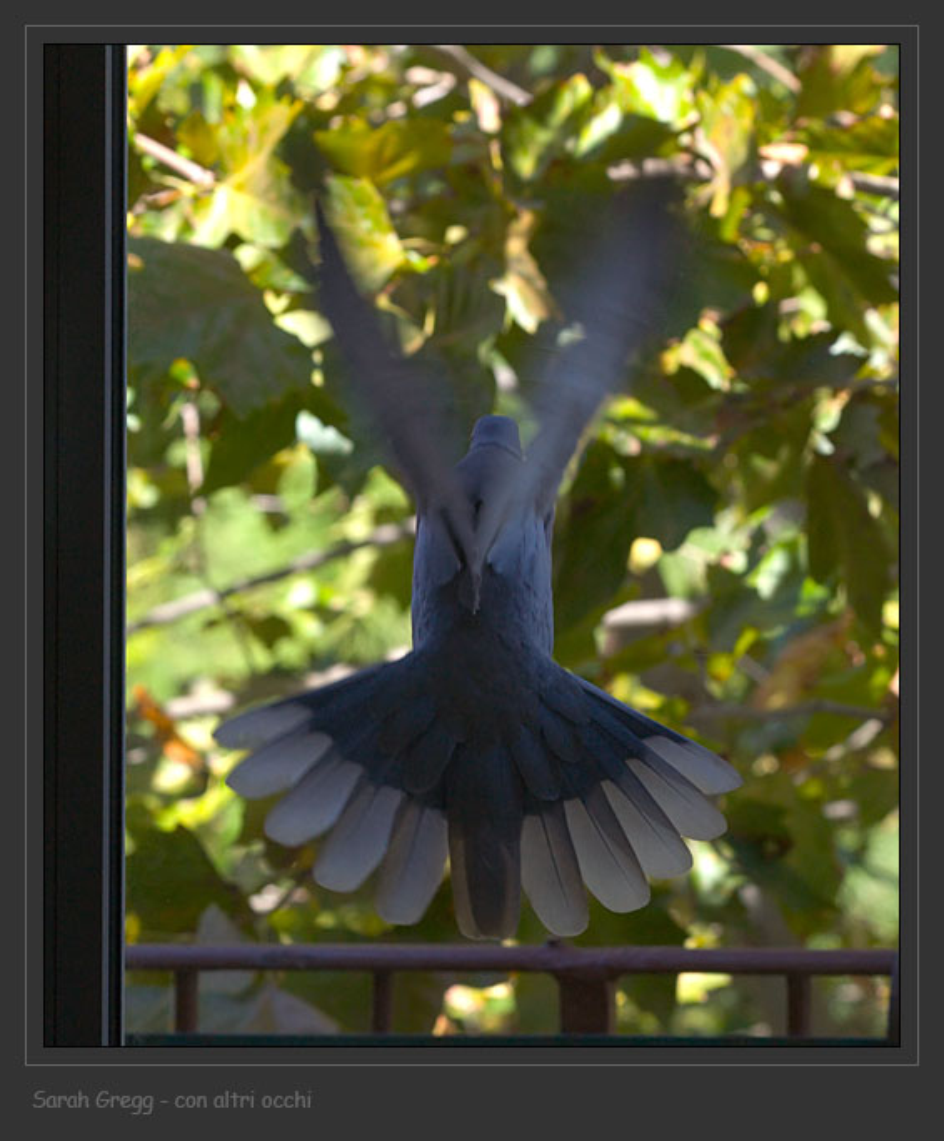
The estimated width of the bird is 24.0 cm.
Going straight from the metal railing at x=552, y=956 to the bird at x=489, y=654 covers 16.2 cm.
